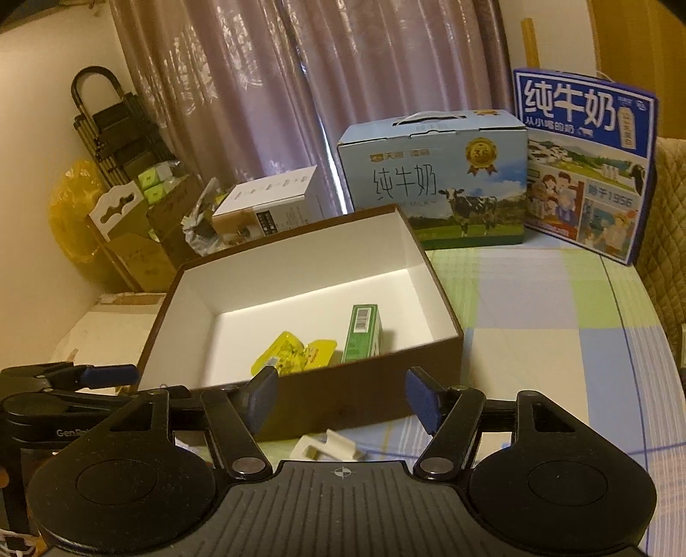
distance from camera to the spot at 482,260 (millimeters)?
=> 456 mm
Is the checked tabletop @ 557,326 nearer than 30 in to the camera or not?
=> yes
